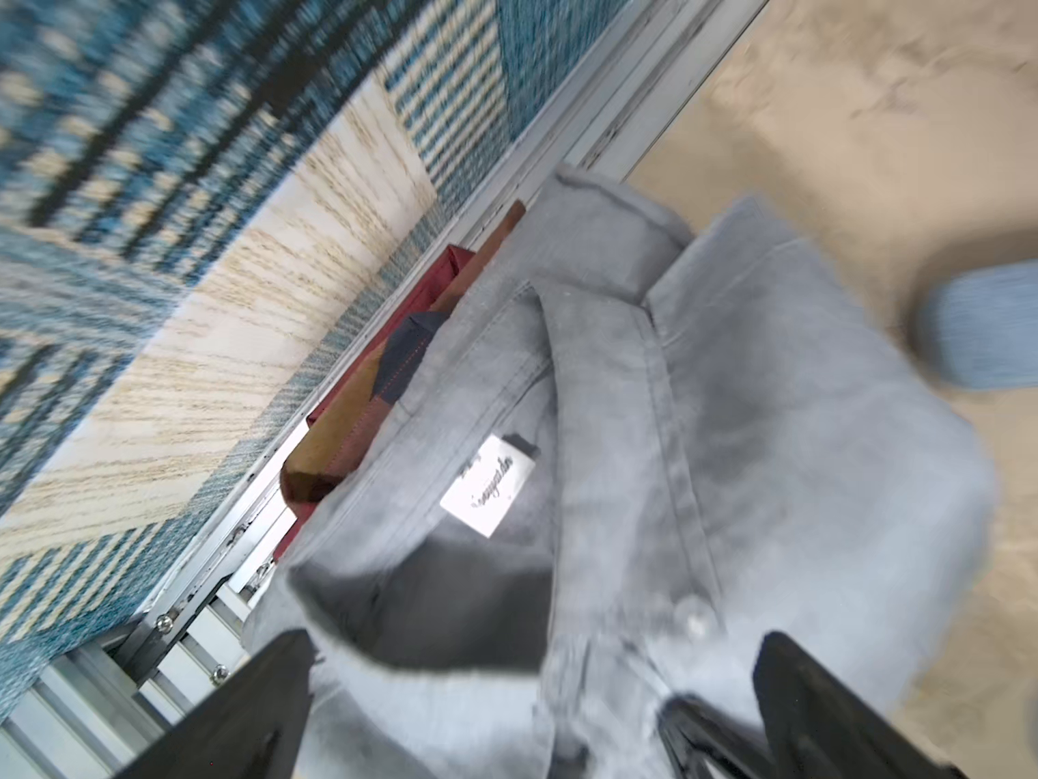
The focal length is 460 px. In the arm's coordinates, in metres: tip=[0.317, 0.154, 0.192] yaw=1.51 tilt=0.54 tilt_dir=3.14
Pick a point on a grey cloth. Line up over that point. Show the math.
Grey cloth: at (759, 485)
Where the gripper would land: (535, 548)
Gap right in the image: about 0.070 m
Gap up in the image: about 0.028 m
Image right, in the arm's axes = (cos(yaw), sin(yaw)) = (cos(1.51), sin(1.51)) = (0.061, 0.998)
Image up, in the arm's axes = (-sin(yaw), cos(yaw)) = (-0.998, 0.061)
Move = gap right * image right + gap up * image up = 0.070 * (0.061, 0.998) + 0.028 * (-0.998, 0.061) = (-0.024, 0.072) m
Goal = tip + move = (0.317, 0.154) + (-0.024, 0.072) = (0.293, 0.226) m
Distance to move = sqrt((-0.024)^2 + 0.072^2) = 0.076 m
Lined up already (within 0.02 m)? 0.076 >= 0.02, so no
